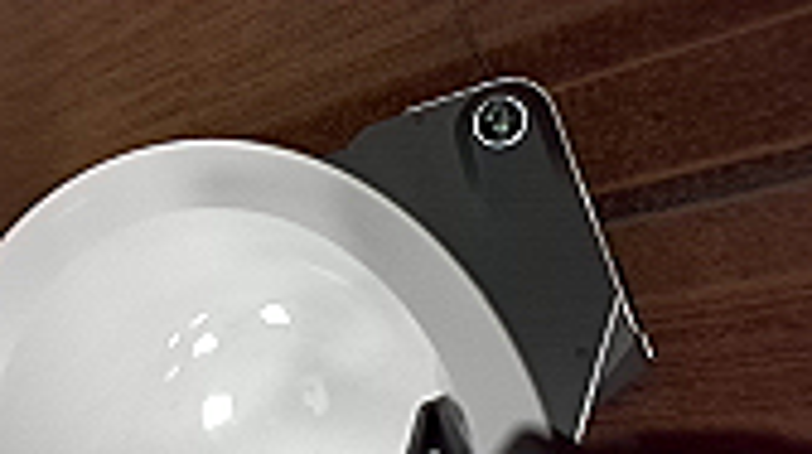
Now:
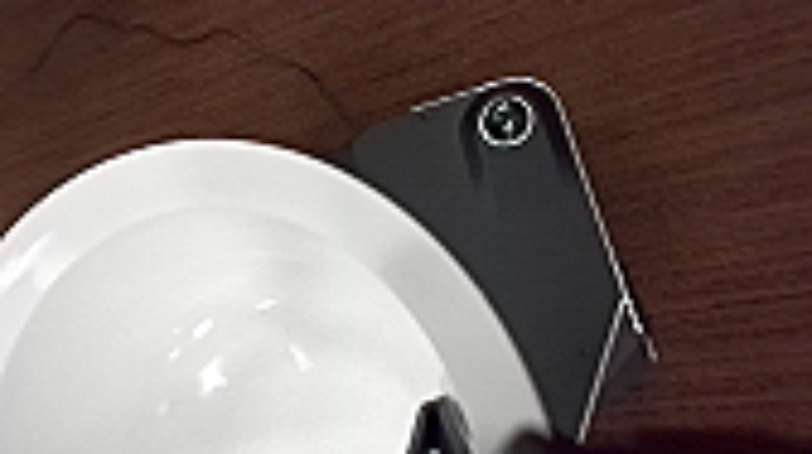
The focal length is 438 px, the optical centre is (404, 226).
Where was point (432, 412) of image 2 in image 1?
on the gripper
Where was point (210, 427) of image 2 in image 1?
out of view
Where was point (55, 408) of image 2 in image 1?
out of view
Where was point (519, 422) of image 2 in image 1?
on the gripper
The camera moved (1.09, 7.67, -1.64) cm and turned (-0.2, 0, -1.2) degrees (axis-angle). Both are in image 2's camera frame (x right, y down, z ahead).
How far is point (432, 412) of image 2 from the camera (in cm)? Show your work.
In image 1: it moves with the camera, so can't triangulate
Estimated depth ≈ 11.9 cm
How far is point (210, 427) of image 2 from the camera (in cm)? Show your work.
In image 1: out of view, so can't triangulate
Estimated depth ≈ 15.7 cm
